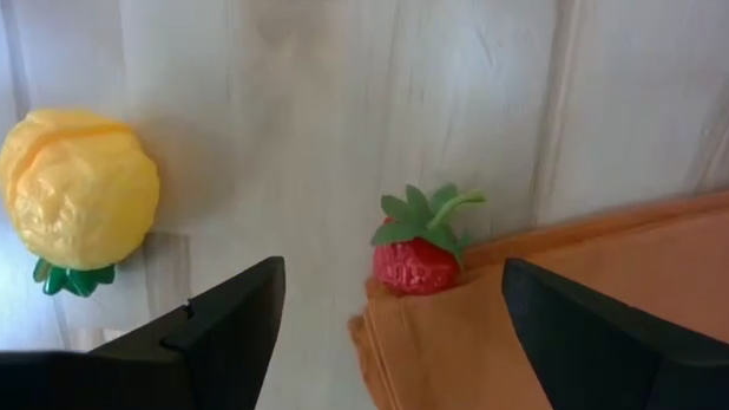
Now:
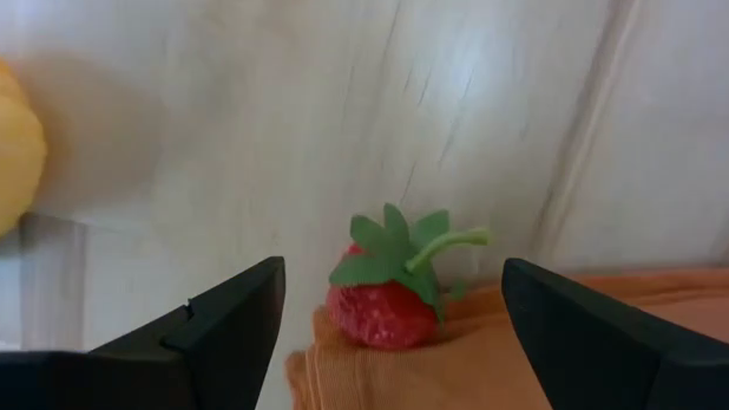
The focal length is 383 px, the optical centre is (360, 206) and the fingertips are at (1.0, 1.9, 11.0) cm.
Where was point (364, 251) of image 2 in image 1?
[394, 220]
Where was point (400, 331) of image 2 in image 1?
[429, 276]
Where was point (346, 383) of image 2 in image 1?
[396, 325]
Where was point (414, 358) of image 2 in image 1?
[445, 300]
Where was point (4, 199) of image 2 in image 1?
[134, 223]
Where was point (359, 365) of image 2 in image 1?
[403, 309]
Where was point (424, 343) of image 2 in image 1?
[450, 285]
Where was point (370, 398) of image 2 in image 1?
[417, 335]
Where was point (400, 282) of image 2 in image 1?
[424, 238]
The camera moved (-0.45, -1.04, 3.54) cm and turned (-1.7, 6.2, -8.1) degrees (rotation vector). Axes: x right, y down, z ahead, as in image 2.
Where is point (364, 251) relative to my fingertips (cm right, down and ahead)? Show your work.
Same point in image 1: (394, 220)
Lens distortion: small
Without the rotation = (394, 220) rotated by (1.7, -6.2, 8.1) degrees = (351, 210)
Disparity in y = 210 − 251 = -41 px
Pixels from centre = 210 − 206 = 4 px
Depth = (focal length × move down − pixels from centre × move ahead) / disparity = (383 × (-1.04) − 4 × 3.54) / (-41) = (-398.32 − 14.16) / (-41) = -412.48 / (-41) = 10.1 cm
Right of the camera = (x − centre x) × depth / focal length = (364 − 360) × 10.1 / 383 = 0.1 cm
Down from the camera = (y − centre y) × depth / focal length = (251 − 206) × 10.1 / 383 = 1.2 cm
From the fingertips = (right, down, depth) − fingertips = (0.1, 1.2, 10.1) − (1.0, 1.9, 11.0) = (-0.9, -0.7, -0.9) cm
Would closing now pinch that exact spot? maybe
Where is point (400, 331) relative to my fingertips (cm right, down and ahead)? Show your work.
Same point in image 1: (429, 276)
Lens distortion: small
Without the rotation = (429, 276) rotated by (1.7, -6.2, 8.1) degrees = (377, 270)
Disparity in y = 270 − 331 = -61 px
Pixels from centre = 270 − 206 = 64 px
Depth = (focal length × move down − pixels from centre × move ahead) / disparity = (383 × (-1.04) − 64 × 3.54) / (-61) = (-398.32 − 226.56) / (-61) = -624.88 / (-61) = 10.2 cm
Right of the camera = (x − centre x) × depth / focal length = (400 − 360) × 10.2 / 383 = 1.1 cm
Down from the camera = (y − centre y) × depth / focal length = (331 − 206) × 10.2 / 383 = 3.3 cm
From the fingertips = (right, down, depth) − fingertips = (1.1, 3.3, 10.2) − (1.0, 1.9, 11.0) = (0.1, 1.4, -0.8) cm
Would closing now pinch that exact spot? maybe
